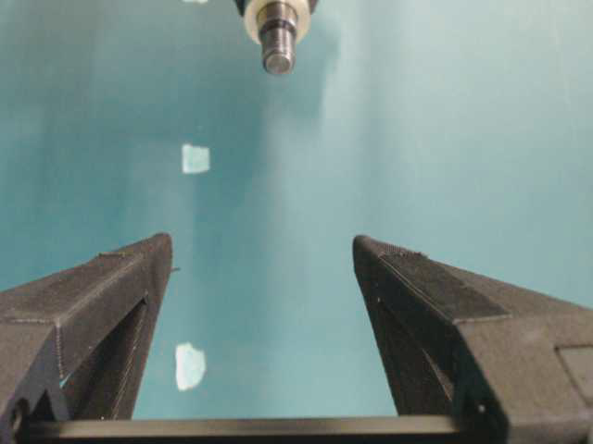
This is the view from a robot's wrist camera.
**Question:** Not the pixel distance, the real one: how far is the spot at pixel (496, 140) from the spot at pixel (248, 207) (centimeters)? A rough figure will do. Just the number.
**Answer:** 13

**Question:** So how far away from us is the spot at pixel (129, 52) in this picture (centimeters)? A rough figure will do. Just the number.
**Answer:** 29

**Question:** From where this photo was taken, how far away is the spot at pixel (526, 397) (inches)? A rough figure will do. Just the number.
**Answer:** 3

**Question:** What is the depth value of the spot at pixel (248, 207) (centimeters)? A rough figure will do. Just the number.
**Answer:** 27

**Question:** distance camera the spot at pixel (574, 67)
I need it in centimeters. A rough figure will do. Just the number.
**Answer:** 31

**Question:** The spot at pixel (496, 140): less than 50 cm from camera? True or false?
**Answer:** true

